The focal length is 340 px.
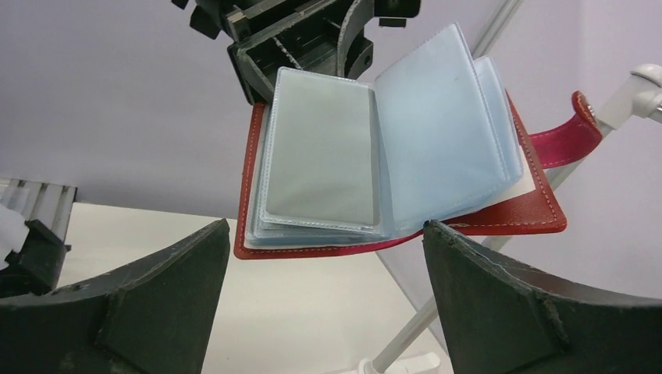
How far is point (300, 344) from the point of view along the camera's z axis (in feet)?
1.89

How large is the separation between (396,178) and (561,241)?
606 millimetres

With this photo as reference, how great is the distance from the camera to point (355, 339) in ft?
2.12

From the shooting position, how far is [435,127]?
15.9 centimetres

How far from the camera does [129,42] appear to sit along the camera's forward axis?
53.1cm

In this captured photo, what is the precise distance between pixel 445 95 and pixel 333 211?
0.250ft

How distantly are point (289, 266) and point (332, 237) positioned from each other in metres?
0.59

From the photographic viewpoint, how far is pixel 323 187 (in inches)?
6.35

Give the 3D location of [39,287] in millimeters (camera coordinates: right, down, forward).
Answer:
(-285, 98, 329)

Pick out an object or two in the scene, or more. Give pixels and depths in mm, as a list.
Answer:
- dark red wallet-like card holder (500, 218): 163 mm

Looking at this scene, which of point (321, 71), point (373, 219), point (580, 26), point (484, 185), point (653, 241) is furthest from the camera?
point (580, 26)

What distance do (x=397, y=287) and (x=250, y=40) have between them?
78.0 centimetres

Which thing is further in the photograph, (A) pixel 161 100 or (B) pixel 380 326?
(B) pixel 380 326

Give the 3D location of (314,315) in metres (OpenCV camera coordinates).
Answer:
(-0.027, 0.245, 0.646)

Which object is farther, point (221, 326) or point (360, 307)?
point (360, 307)

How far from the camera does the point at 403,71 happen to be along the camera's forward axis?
178 mm

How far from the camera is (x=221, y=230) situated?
0.14 m

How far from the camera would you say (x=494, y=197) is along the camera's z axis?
0.14 meters
